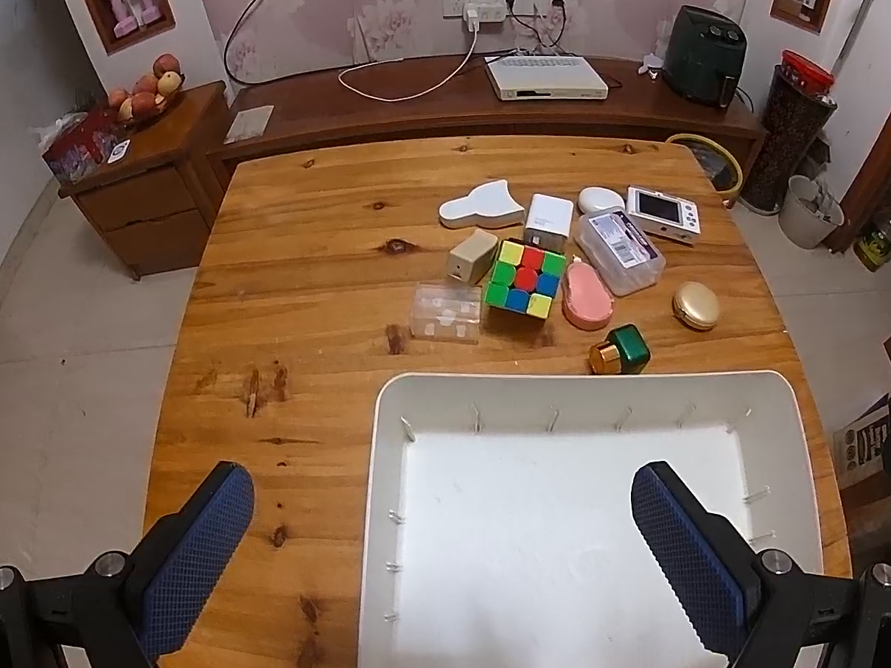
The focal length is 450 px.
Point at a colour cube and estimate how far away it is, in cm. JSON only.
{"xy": [525, 277], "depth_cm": 35.5}
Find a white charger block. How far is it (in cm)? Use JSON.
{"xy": [549, 214], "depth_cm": 43.6}
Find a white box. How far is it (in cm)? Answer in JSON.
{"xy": [516, 596], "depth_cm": 28.2}
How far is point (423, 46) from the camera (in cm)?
122.7
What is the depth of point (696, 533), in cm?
7.6
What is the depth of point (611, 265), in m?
0.399
